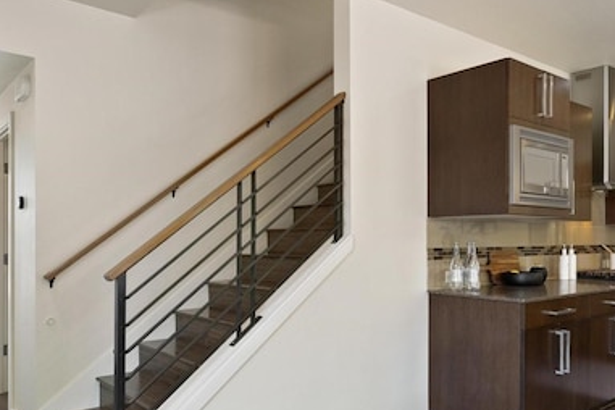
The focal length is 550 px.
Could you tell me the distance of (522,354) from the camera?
122 inches

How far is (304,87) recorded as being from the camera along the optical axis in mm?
4496

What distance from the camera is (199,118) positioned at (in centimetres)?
380

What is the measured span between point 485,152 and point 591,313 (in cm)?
130

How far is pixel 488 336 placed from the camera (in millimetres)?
3254

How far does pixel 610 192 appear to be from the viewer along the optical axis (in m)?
5.49

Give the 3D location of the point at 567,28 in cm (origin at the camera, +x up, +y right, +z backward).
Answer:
(119, 175, -400)

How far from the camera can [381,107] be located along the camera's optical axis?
11.2 ft

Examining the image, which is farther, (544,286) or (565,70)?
(565,70)

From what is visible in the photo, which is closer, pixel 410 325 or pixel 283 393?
pixel 283 393

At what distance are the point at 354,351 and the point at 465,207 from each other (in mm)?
1138

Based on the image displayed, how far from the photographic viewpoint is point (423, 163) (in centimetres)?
367

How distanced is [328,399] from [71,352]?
1543 millimetres

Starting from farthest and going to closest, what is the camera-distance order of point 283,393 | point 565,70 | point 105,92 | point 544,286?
1. point 565,70
2. point 544,286
3. point 105,92
4. point 283,393

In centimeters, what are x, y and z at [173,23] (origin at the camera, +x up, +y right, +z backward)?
(120, -90, -366)

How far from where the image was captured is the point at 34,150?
10.0 ft

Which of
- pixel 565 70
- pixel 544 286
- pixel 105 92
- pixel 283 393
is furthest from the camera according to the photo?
pixel 565 70

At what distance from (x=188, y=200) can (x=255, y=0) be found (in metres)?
1.52

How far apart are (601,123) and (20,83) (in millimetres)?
4437

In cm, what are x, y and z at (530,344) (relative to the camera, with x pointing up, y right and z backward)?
(-78, 122, -315)

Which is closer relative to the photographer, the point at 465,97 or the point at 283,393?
the point at 283,393

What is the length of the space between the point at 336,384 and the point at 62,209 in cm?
188

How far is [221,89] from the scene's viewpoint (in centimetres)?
394
